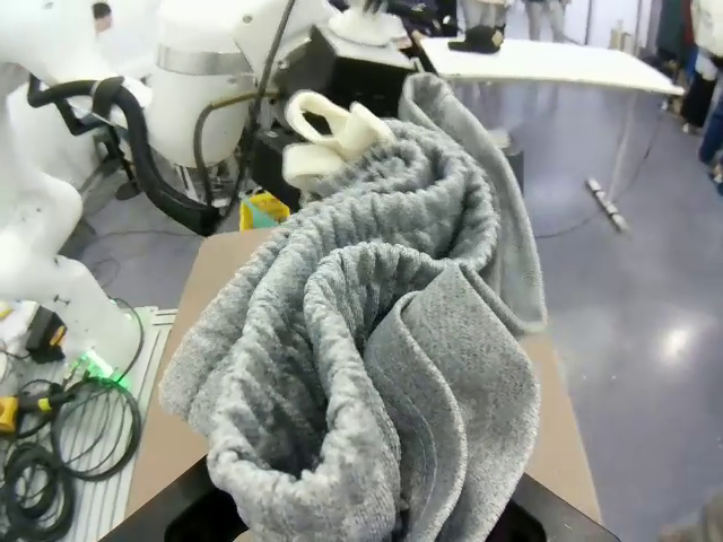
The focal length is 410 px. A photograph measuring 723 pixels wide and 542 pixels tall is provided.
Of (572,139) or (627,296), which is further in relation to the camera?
(572,139)

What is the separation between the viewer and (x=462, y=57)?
151.4 cm

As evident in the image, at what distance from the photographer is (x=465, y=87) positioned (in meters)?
3.412

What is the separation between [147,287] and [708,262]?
3027 millimetres

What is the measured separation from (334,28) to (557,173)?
2.484 m

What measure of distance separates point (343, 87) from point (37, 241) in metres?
0.633

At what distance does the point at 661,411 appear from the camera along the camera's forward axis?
1.209 m

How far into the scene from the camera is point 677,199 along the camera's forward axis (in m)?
2.014

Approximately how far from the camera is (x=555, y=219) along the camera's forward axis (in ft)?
6.564

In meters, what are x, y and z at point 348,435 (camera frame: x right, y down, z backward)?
(-0.002, 0.028, -0.071)

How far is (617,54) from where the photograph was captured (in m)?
1.627

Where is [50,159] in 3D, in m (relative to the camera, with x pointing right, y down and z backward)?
(-2.353, -0.930, -2.362)

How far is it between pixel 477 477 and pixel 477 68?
5.379ft

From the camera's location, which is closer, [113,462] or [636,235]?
[113,462]

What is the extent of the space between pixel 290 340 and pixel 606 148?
10.230 feet

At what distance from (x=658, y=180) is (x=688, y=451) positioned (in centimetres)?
186.7

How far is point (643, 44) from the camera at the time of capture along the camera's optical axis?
10.514 ft

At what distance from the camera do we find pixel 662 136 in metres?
2.574

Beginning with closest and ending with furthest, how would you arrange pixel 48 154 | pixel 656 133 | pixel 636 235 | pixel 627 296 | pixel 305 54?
pixel 305 54 < pixel 627 296 < pixel 636 235 < pixel 48 154 < pixel 656 133

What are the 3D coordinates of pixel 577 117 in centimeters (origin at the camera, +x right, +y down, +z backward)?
(175.7, -134.1, -283.3)

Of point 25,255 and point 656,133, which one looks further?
point 656,133

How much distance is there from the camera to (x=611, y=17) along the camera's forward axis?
3.498 metres

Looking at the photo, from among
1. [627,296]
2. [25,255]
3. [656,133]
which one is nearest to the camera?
[25,255]
